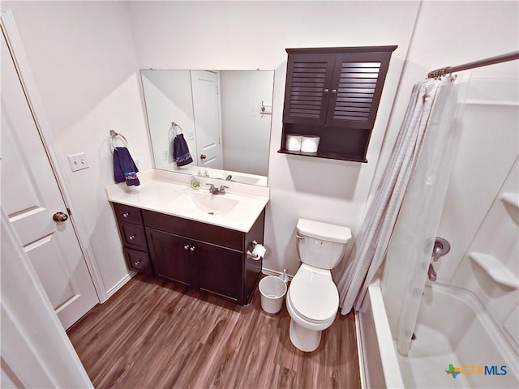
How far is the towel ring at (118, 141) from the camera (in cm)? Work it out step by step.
Opposite edges: (112, 129), (112, 153)
Physical size: about 18.4 cm
Size in pixels = 153 - 129 = 24 px
Focal length: about 210 px
Distance = focal length * physical size / size in pixels = 210 * 18.4 / 24 = 161.0 cm
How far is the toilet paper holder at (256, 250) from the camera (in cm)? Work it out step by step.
Opposite edges: (261, 244), (253, 259)
Physical size: about 13.2 cm
Size in pixels = sqrt((261 - 253)^2 + (259 - 244)^2) = 17 px
Distance = focal length * physical size / size in pixels = 210 * 13.2 / 17 = 163.1 cm
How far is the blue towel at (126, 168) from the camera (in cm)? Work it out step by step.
Opposite edges: (124, 146), (127, 185)
Physical size: about 30.6 cm
Size in pixels = sqrt((127 - 124)^2 + (185 - 146)^2) = 39 px
Distance = focal length * physical size / size in pixels = 210 * 30.6 / 39 = 164.8 cm
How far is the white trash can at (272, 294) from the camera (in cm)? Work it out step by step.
Opposite edges: (272, 275), (272, 314)
Physical size: about 33.8 cm
Size in pixels = 314 - 275 = 39 px
Distance = focal length * physical size / size in pixels = 210 * 33.8 / 39 = 182.0 cm
